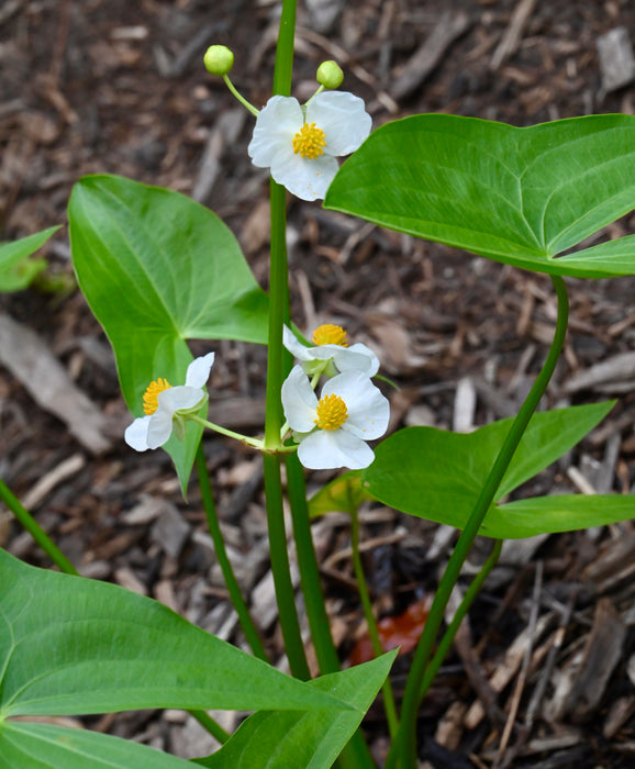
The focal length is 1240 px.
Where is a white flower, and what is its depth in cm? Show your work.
Pixel: (308, 140)
Endpoints: (259, 167), (363, 108)
Apparent size = sqrt((363 - 259)**2 + (167 - 108)**2) = 120 px
Physical size ~ 3.2 cm
Depth = focal length * physical size / apparent size = 1240 * 3.2 / 120 = 33.1 cm
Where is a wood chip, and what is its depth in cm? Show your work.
Pixel: (597, 661)
Endpoints: (578, 722), (610, 600)
Apparent size = sqrt((610 - 578)**2 + (722 - 600)**2) = 126 px
Physical size ~ 4.5 cm
Depth = focal length * physical size / apparent size = 1240 * 4.5 / 126 = 44.3 cm
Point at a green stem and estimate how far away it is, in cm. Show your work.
Pixel: (371, 621)
Endpoints: (352, 506), (393, 737)
Apparent size = sqrt((393 - 352)**2 + (737 - 506)**2) = 235 px
Physical size ~ 8.0 cm
Depth = focal length * physical size / apparent size = 1240 * 8.0 / 235 = 42.2 cm
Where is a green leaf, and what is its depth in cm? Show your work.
Pixel: (160, 285)
Endpoints: (117, 177), (185, 485)
Apparent size = sqrt((185 - 117)**2 + (485 - 177)**2) = 315 px
Physical size ~ 10.6 cm
Depth = focal length * physical size / apparent size = 1240 * 10.6 / 315 = 41.7 cm
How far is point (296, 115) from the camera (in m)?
0.33
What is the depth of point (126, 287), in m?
0.41
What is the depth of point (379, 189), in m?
0.31
